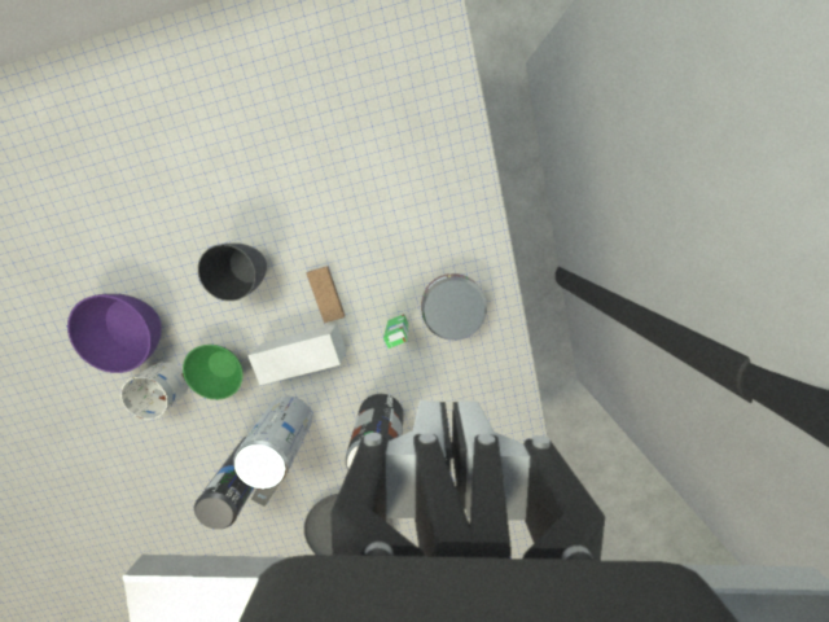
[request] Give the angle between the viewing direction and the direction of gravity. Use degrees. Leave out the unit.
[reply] 15
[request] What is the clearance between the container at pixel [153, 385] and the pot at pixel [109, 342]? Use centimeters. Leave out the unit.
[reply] 0.9
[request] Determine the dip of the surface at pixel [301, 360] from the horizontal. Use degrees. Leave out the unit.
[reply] 0
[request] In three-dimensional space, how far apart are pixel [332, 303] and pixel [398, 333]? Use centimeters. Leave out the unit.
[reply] 11.3
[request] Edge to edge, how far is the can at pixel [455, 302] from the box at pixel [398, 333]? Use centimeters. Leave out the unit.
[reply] 2.3
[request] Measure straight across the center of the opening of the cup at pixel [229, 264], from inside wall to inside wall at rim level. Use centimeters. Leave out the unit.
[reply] 6.6
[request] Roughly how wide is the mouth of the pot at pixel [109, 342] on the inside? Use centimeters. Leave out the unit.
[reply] 10.1
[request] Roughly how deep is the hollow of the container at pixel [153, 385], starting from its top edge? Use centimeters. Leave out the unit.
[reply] 4.9
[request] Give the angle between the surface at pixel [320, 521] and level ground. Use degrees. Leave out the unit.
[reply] 2
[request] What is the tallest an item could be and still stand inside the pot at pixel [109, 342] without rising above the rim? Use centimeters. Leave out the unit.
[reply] 4.6
